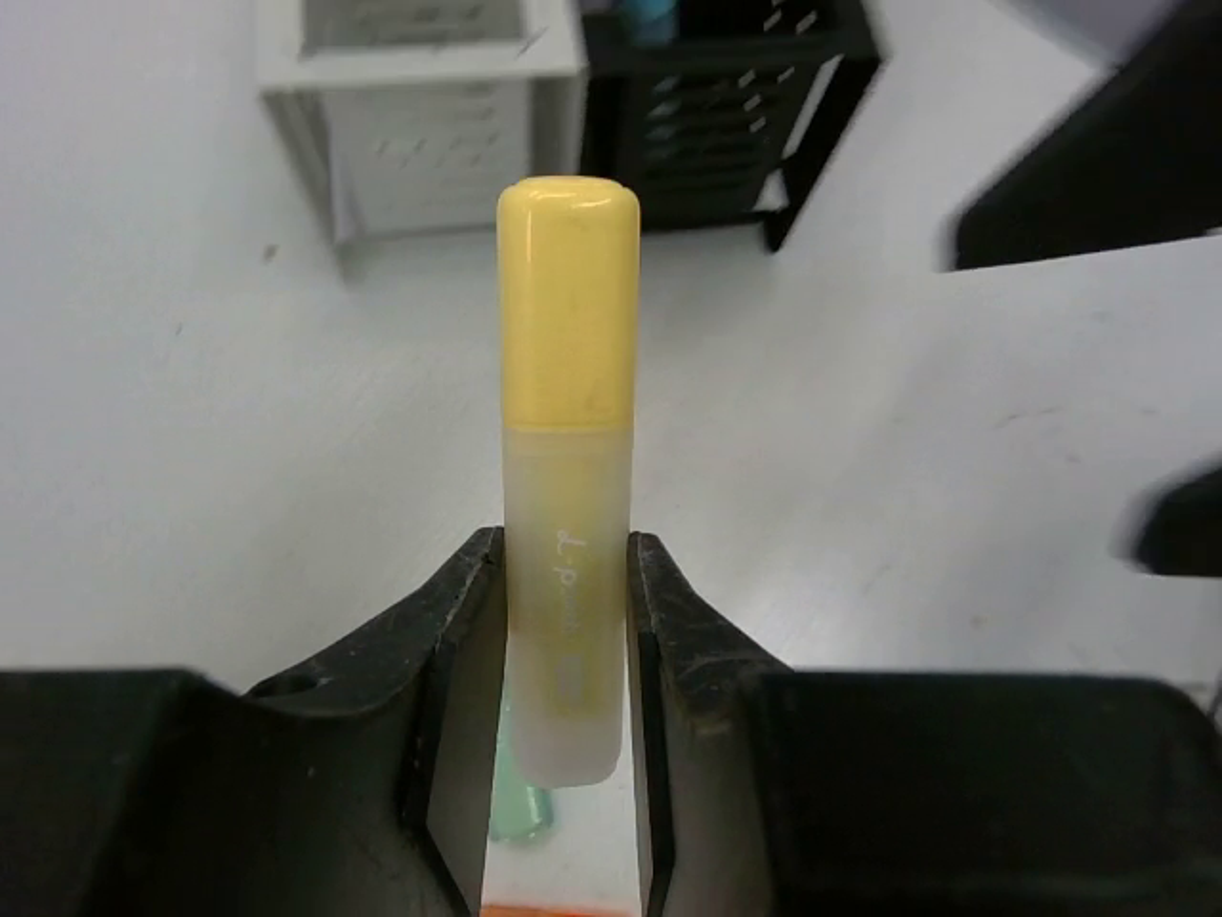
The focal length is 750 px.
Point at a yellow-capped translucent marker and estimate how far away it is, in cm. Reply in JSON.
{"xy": [566, 230], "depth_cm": 11.7}
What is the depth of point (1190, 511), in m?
0.102
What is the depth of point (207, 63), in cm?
38.5
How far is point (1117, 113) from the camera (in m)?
0.143
